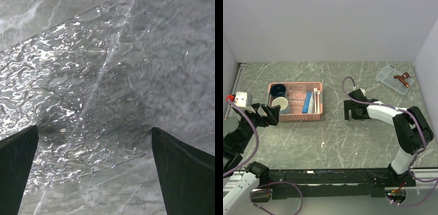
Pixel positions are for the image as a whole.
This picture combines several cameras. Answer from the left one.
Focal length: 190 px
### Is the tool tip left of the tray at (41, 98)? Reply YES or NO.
NO

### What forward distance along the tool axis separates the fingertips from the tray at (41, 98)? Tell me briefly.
1.7 cm from the fingertips.

